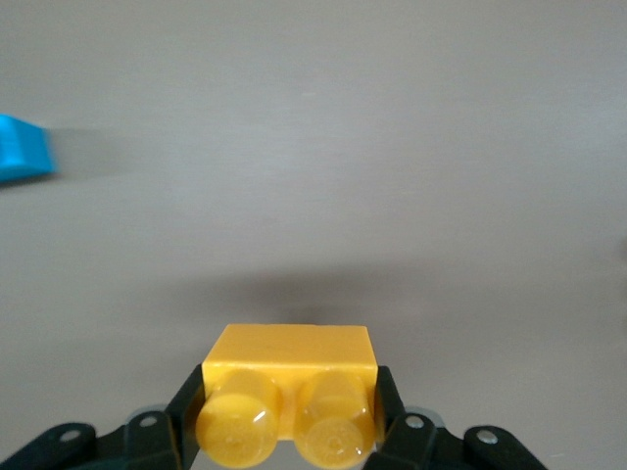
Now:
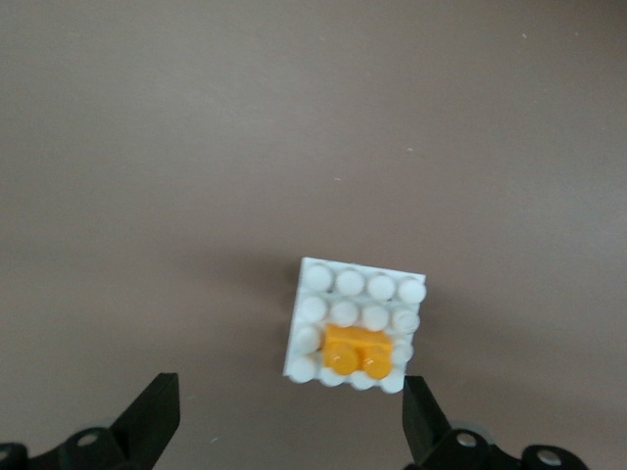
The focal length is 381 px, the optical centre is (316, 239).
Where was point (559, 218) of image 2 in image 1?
out of view
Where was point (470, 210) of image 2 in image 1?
out of view
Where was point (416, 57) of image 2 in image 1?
out of view
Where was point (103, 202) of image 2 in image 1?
[399, 270]
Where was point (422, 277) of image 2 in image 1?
out of view
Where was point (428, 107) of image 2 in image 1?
out of view
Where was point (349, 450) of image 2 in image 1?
out of view
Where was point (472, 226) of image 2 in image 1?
out of view
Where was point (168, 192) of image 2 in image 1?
[466, 229]
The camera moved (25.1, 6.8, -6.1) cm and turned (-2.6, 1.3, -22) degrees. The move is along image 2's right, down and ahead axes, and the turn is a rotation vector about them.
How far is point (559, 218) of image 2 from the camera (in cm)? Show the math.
Match in image 1: out of view, so can't triangulate
Depth by eye ≈ 39.8 cm
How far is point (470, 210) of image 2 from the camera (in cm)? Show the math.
Match in image 1: out of view, so can't triangulate
Depth by eye ≈ 38.9 cm
